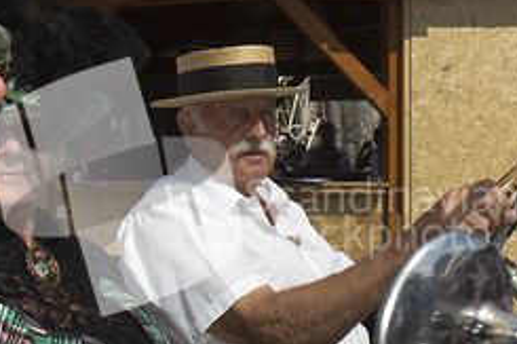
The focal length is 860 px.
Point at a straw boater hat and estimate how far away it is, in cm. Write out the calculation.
Position in the image: (226, 77)
Opposite edges: (152, 102), (275, 68)
Size in the image = sqrt((275 - 152)**2 + (102 - 68)**2) = 128 px
Real size ~ 22.8 cm
Distance from the camera = focal length * real size / size in the image = 860 * 22.8 / 128 = 153.2 cm
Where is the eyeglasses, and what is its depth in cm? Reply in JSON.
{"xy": [3, 129], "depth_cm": 116.8}
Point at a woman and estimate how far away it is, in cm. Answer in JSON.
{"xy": [32, 300], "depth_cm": 113.1}
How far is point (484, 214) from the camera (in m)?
1.14
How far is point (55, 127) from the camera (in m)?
1.25
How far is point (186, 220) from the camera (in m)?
1.36
